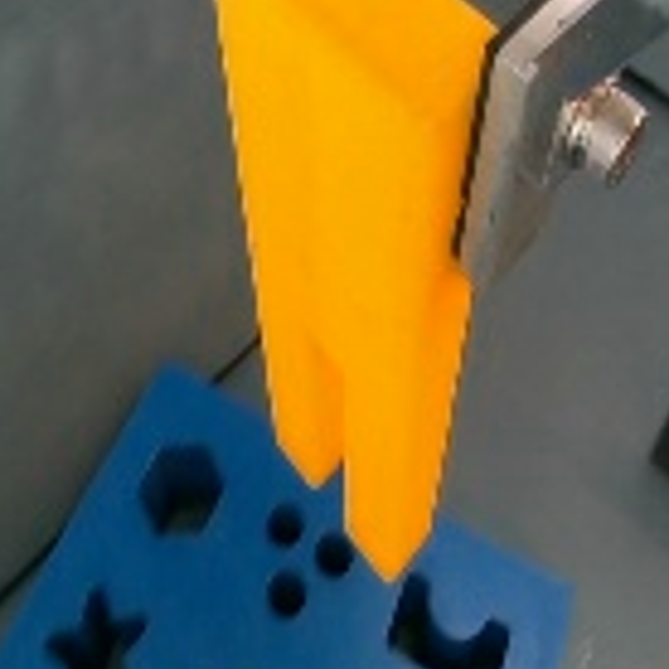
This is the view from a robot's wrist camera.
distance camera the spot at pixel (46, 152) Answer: 16 in
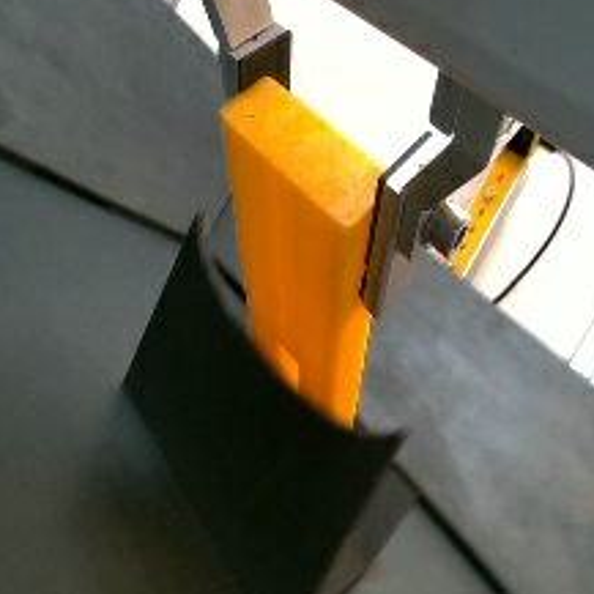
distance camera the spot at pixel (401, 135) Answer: 26 in
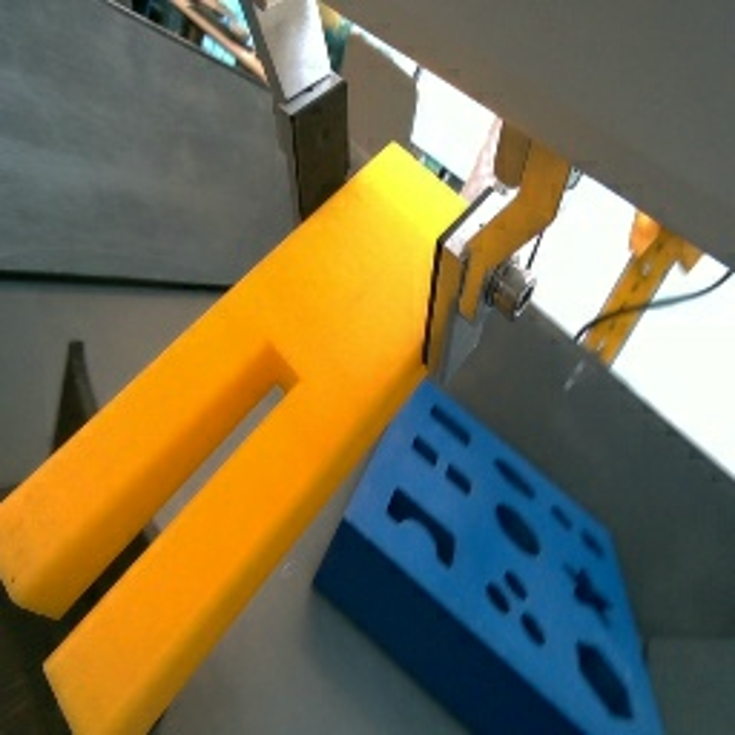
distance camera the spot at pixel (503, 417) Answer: 21 in
